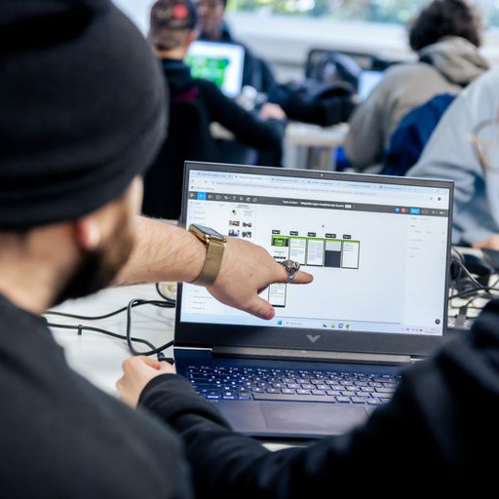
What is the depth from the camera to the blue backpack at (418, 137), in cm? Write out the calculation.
Opposite edges: (436, 95), (388, 175)
Real size across the line of sight ≈ 33.3 cm
Size in pixels = √((436 − 388)² + (175 − 95)²) = 93 px
Focal length ≈ 840 px
Distance = focal length × real size / size in pixels = 840 × 33.3 / 93 = 300.8 cm
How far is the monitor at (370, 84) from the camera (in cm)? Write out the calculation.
Opposite edges: (381, 71), (358, 100)
Real size across the line of sight ≈ 23.0 cm
Size in pixels = √((381 − 358)² + (100 − 71)²) = 37 px
Distance = focal length × real size / size in pixels = 840 × 23.0 / 37 = 522.2 cm
